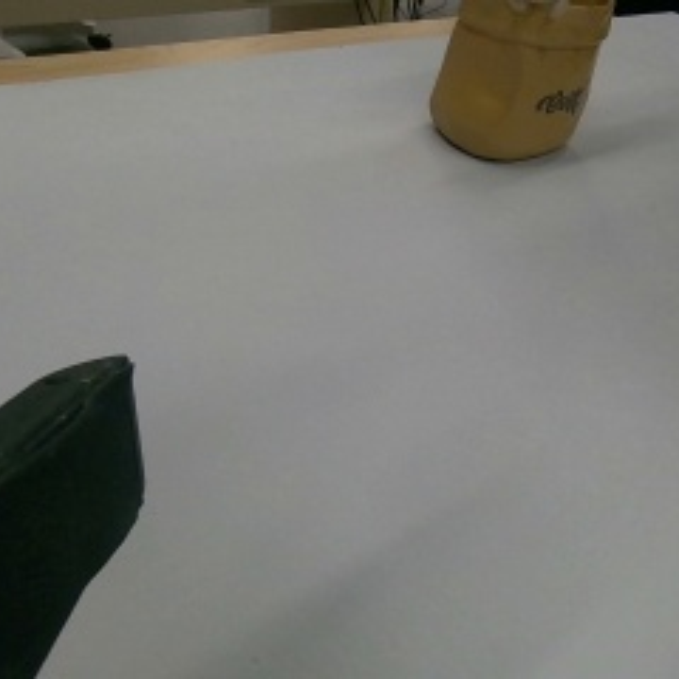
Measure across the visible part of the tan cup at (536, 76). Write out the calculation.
Actual span ≈ 7.5 cm
Endpoints: (449, 48), (586, 92)
Span in pixels = √((586 − 449)² + (92 − 48)²) = 144 px
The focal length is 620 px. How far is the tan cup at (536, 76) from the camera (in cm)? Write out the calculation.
Distance from the camera = focal length × actual span / span in pixels = 620 × 7.5 / 144 = 32.3 cm
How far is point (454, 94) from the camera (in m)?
0.320
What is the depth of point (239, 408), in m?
0.188
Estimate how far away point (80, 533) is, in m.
0.074
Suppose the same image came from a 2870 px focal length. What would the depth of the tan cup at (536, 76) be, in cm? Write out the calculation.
Distance from the camera = focal length × actual span / span in pixels = 2870 × 7.5 / 144 = 149.5 cm
